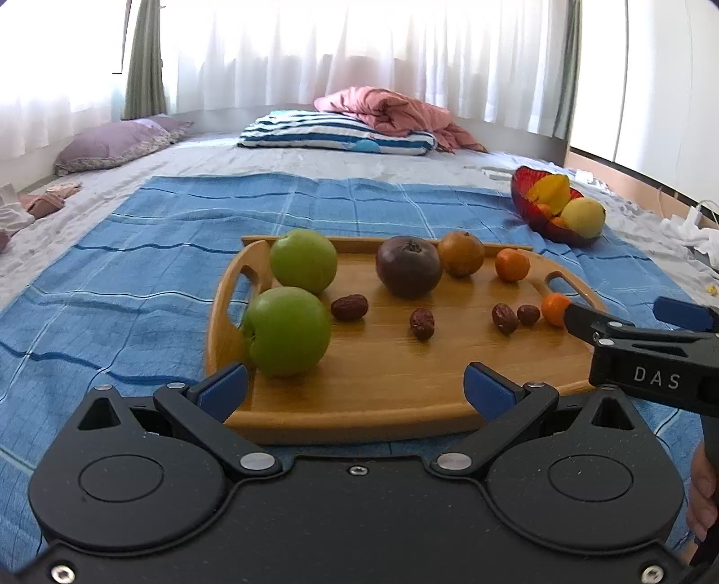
Question: what's the gap in depth from the spot at [592, 193] to the spot at [430, 109]
Use feet. No need to be exact. Digits only.
Answer: 1

Question: what depth is the spot at [257, 13] at
Use feet. No need to be exact. Digits only.
Answer: 4

Question: Given the spot at [317, 88] and the spot at [537, 377], return the one farther from the camera.
Answer: spot at [317, 88]

Question: camera to the spot at [344, 16] distance pls
Use feet. No need to be exact. Digits only.
Answer: 4

Question: depth of the spot at [287, 33]
Use feet. No need to be exact. Digits only.
Answer: 4

Question: How much is the distance from the spot at [287, 33] to the spot at [317, 88] in feet? No need to be exact. Digits only.
Answer: 1

Question: What's the length of the vector from the spot at [537, 377] to the spot at [344, 16] in feet? No need to be exact. Digits only.
Answer: 6

